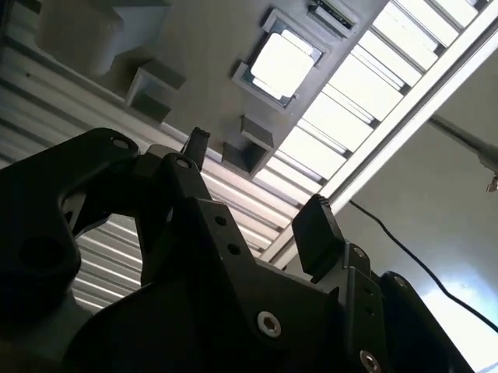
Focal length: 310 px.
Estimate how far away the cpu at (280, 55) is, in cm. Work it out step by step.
Real size ≈ 5.3 cm
Edges: (257, 88), (297, 33)
Size in the image = sqrt((297 - 257)^2 + (88 - 33)^2) = 68 px
Depth = focal length * real size / size in the image = 310 * 5.3 / 68 = 24.2 cm
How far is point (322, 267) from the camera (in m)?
0.126
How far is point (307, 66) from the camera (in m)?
0.254
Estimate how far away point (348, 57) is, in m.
0.270
